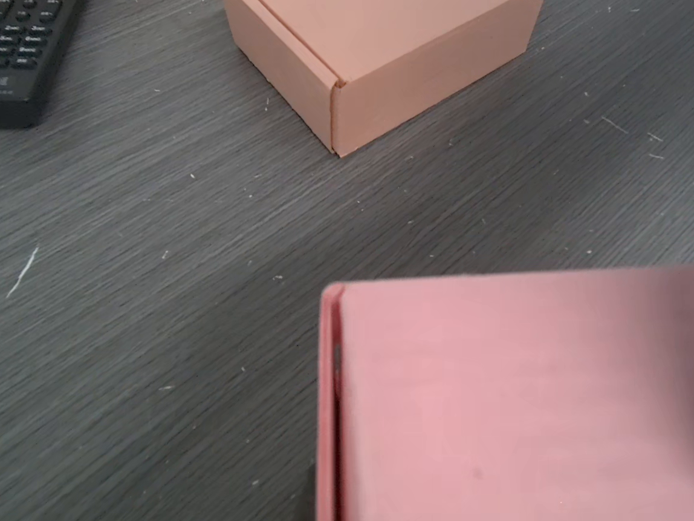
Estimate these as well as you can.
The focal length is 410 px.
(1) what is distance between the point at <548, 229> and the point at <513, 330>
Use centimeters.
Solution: It comes to 16.0 centimeters.
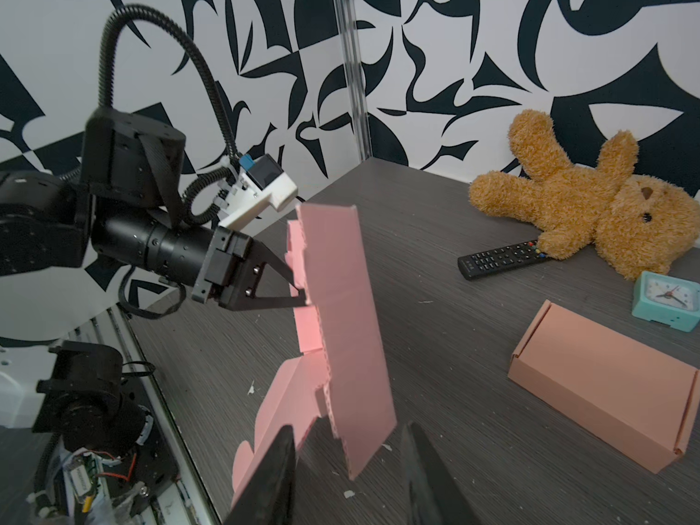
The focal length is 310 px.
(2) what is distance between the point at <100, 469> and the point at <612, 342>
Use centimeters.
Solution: It comes to 63.6 centimeters.
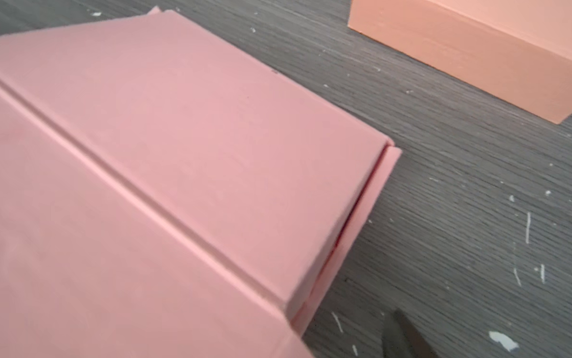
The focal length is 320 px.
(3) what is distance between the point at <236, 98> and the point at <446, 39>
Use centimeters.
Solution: It comes to 14.0 centimeters.
